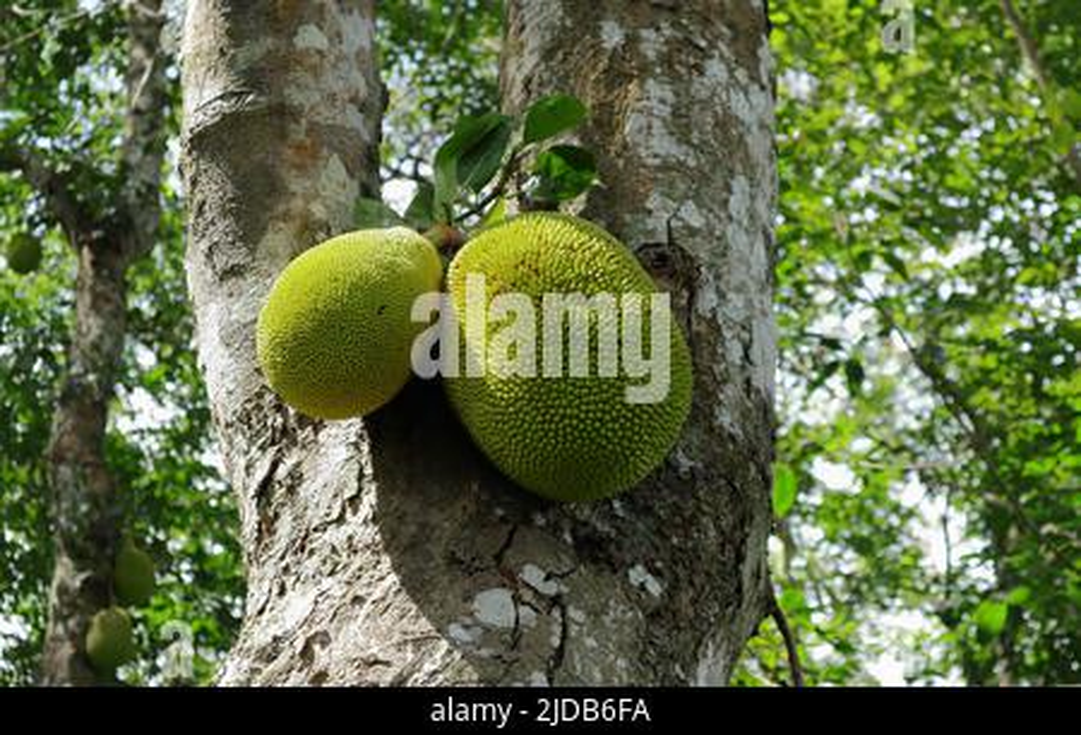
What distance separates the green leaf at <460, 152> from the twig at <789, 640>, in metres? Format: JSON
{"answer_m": 0.72}
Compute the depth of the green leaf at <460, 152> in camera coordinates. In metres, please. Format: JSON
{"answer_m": 2.32}
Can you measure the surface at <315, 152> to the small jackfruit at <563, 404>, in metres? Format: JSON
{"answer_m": 0.52}
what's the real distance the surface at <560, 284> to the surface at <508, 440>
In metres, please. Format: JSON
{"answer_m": 0.17}
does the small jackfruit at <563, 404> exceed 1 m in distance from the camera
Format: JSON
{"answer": true}
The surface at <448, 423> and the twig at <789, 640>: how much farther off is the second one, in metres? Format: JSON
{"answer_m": 0.39}
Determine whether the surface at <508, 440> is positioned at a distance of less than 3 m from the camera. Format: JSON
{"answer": true}
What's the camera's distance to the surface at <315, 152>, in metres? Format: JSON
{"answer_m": 2.38}
